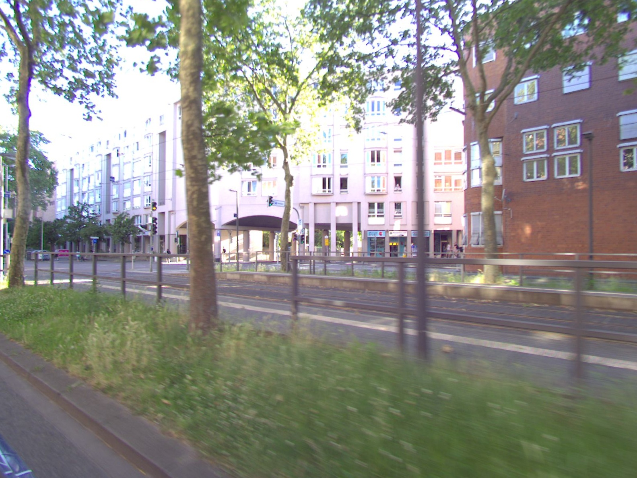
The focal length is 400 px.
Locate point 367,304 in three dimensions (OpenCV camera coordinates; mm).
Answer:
(1263, 1632, 10360)

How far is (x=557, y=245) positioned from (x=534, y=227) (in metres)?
1.67

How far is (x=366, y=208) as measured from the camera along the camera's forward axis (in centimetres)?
4356

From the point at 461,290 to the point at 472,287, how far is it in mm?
337

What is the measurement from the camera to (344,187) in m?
46.1

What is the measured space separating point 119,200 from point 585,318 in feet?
218

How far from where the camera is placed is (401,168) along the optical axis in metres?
43.3

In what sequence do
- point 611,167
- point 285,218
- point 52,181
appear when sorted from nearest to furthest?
1. point 285,218
2. point 611,167
3. point 52,181

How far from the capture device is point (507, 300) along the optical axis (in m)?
11.2

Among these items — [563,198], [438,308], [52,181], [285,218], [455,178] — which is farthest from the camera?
[52,181]

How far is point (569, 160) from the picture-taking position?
30.5 m

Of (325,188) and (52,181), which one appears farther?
(52,181)

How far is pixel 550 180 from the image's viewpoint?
83.3 feet

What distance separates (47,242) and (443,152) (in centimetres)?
6879

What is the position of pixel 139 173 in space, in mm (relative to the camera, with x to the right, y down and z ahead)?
(-26640, -9416, 58887)

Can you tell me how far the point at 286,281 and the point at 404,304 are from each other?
23.4 feet

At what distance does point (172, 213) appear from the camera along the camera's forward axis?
52.9 m

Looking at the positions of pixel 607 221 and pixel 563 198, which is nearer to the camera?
pixel 607 221

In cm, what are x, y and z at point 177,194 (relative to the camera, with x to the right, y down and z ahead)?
(-1859, -571, 5237)

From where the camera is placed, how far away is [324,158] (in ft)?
154

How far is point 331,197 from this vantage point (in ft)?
145

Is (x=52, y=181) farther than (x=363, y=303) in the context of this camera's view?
Yes

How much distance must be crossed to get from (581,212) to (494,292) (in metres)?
17.0
